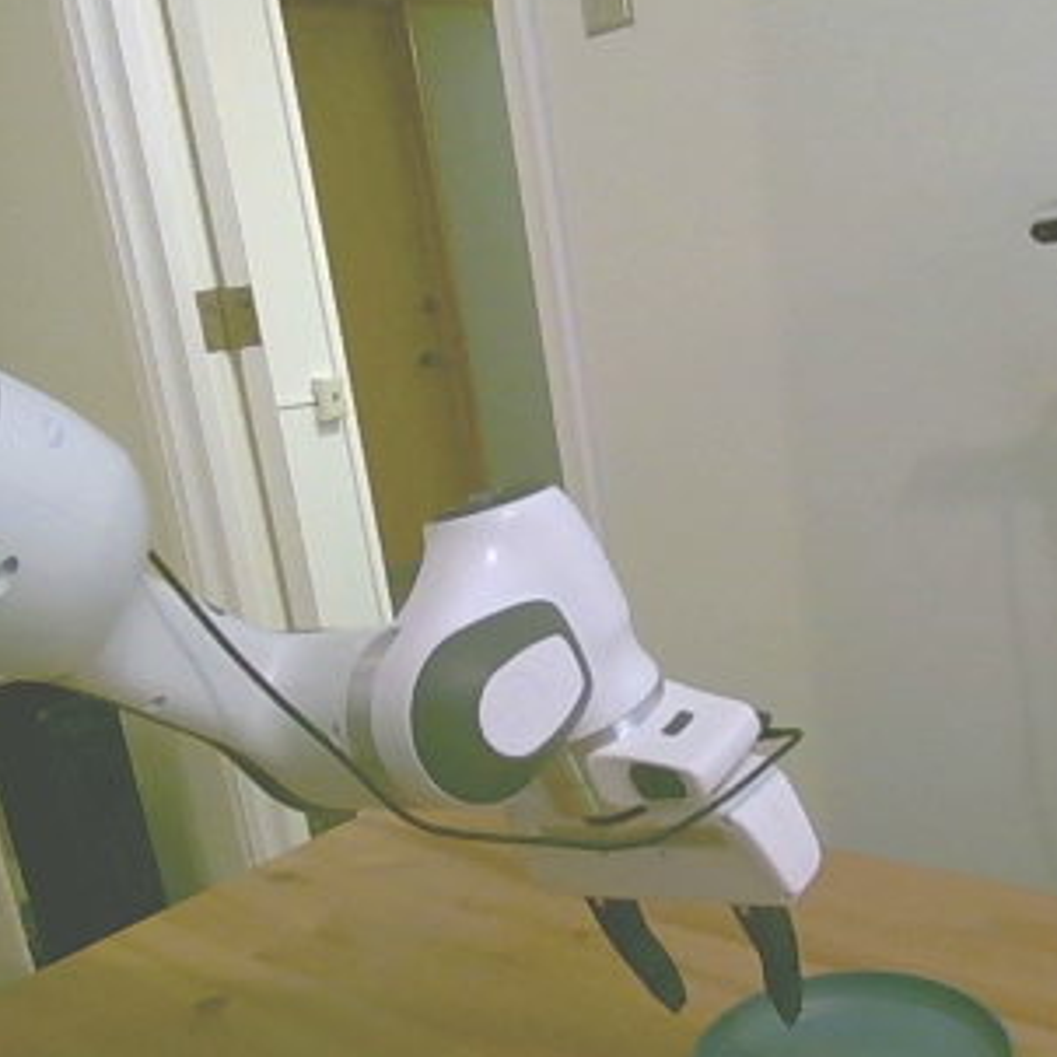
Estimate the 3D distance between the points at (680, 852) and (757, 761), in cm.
7.1
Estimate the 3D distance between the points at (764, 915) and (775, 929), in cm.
1.6
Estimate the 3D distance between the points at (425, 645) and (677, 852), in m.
0.20
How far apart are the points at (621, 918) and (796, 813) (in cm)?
15.8
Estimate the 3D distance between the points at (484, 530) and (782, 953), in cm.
30.0
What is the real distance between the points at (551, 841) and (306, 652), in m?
0.20
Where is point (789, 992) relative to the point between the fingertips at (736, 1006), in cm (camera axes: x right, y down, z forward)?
2.8, -2.0, -4.2
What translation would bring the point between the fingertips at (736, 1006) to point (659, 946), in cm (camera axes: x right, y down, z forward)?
-4.7, -3.3, 1.2
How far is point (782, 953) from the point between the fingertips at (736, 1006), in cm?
7.1
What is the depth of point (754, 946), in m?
0.78
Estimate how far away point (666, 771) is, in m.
0.71
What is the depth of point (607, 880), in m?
0.81
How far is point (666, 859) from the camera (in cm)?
76.8
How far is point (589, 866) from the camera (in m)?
0.81
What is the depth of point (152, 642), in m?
0.64
